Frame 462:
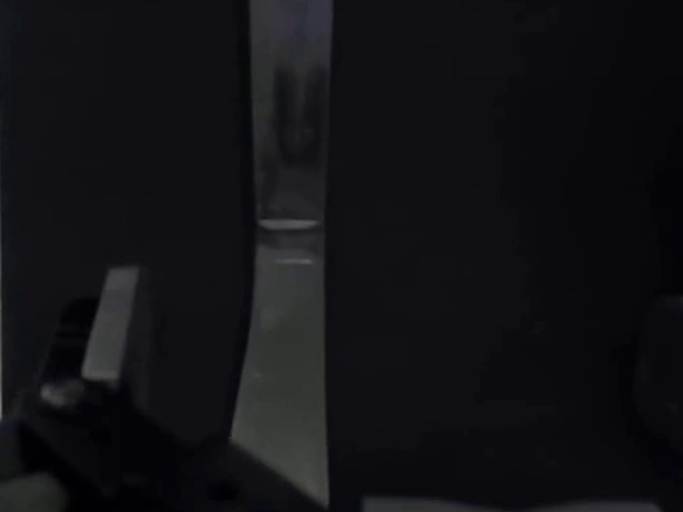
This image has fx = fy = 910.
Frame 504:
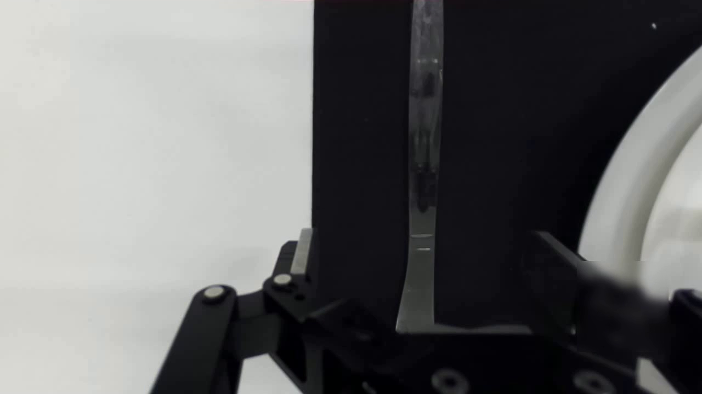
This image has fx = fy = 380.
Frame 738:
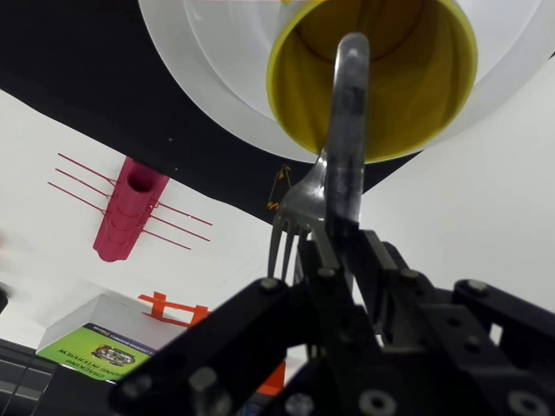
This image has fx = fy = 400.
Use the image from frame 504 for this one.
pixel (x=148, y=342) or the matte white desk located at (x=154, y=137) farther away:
pixel (x=148, y=342)
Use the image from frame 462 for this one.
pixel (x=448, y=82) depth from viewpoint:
16.7 centimeters
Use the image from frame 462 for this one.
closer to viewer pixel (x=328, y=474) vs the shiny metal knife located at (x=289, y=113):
the shiny metal knife located at (x=289, y=113)
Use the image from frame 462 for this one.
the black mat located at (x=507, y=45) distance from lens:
16.5 centimeters
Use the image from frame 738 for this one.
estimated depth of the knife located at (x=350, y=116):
15.7 centimeters
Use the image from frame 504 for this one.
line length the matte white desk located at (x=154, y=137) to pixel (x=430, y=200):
13.6 centimeters
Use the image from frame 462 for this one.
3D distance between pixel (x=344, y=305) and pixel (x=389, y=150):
3.2 centimeters
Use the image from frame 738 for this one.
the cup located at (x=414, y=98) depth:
19.9 centimeters
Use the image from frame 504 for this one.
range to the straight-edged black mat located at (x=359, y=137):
17.9 centimeters
